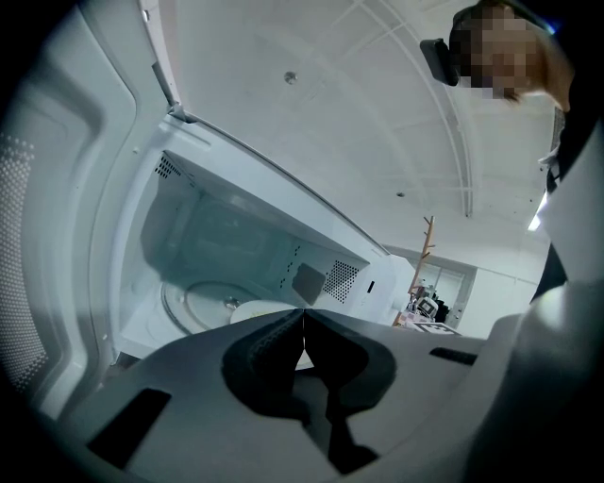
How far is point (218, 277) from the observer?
316mm

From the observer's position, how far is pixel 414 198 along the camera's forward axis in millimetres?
3280

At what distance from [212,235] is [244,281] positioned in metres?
0.147

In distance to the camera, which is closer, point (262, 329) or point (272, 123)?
point (262, 329)

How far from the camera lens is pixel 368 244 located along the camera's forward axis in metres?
0.200

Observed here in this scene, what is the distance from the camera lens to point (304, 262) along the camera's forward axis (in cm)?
35.8

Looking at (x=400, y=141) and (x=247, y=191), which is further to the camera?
(x=400, y=141)

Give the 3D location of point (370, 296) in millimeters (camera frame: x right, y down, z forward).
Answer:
(121, 96, 228)

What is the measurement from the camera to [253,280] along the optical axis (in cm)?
38.7

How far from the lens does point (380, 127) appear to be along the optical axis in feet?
6.762

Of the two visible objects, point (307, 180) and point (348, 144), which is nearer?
point (348, 144)

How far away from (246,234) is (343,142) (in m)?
3.490

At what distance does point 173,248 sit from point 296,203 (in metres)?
0.297

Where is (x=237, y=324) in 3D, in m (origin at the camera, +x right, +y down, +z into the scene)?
(-0.038, 0.050, 0.074)

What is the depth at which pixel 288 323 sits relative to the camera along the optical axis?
85 millimetres

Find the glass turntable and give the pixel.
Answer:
[193, 307]

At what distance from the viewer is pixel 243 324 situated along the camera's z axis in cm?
7.5

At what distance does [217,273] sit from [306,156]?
4146 mm
